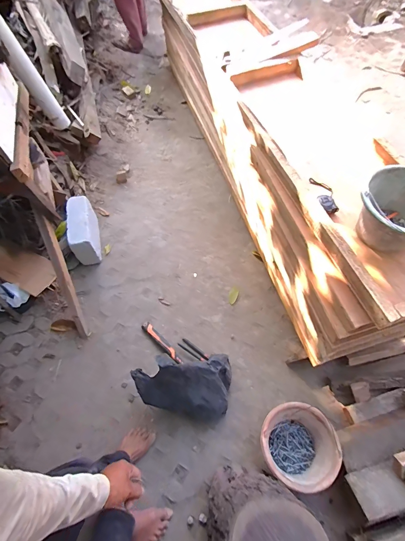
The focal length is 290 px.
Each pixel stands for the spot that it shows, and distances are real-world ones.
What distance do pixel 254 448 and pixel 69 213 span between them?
128.6 cm

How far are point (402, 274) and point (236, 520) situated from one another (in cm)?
79.7

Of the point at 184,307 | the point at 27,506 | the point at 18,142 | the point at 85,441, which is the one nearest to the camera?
the point at 27,506

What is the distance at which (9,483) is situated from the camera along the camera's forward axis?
0.368 m

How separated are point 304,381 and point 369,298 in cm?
58.3

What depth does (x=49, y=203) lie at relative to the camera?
45.36 inches

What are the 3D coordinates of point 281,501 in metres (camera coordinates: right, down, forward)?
(0.202, 0.594, 0.757)

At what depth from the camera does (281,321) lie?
1.351 meters

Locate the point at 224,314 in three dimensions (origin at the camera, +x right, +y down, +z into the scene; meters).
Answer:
(0.104, 0.206, 1.369)

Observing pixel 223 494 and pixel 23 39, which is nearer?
pixel 223 494

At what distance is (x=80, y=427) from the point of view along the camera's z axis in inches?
45.16

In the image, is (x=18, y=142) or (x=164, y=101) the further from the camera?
(x=164, y=101)

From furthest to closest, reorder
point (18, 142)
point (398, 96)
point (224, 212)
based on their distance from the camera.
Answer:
point (398, 96)
point (224, 212)
point (18, 142)

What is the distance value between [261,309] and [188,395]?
0.550 m

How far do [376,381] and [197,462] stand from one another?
757 millimetres

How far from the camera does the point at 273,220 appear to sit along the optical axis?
45.72 inches

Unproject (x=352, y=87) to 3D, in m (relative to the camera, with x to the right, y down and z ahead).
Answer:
(1.063, -1.295, 2.087)

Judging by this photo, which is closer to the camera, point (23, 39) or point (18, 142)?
point (18, 142)

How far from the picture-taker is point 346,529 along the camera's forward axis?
3.183 feet

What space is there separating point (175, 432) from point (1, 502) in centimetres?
87.3

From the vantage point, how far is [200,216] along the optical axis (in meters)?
1.637

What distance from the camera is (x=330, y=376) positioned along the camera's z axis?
1199 mm

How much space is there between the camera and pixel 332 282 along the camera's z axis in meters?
0.904
